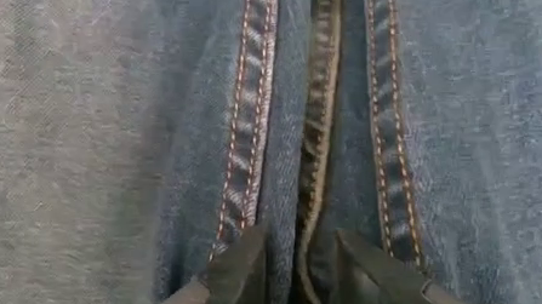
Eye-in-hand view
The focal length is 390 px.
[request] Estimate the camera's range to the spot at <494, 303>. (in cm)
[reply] 10.4 centimeters.
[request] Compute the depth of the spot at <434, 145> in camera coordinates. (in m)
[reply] 0.120 meters.
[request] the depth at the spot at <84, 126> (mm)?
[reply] 131 millimeters.
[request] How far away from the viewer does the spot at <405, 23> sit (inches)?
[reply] 5.4 inches.
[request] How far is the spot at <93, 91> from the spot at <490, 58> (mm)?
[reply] 132 millimeters.
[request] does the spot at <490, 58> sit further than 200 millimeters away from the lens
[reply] No.
